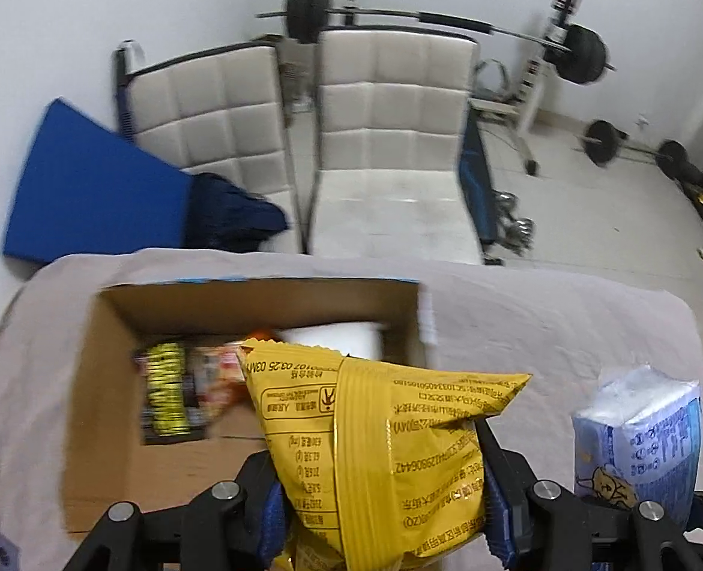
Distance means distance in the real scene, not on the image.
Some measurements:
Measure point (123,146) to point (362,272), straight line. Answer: 58.8 cm
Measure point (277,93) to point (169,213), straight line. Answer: 36.9 cm
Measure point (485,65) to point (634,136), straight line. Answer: 132.2 cm
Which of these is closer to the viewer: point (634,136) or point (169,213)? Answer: point (169,213)
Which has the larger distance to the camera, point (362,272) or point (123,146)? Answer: point (123,146)
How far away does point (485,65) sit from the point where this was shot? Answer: 171.6 cm
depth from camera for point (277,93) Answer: 77.3 cm
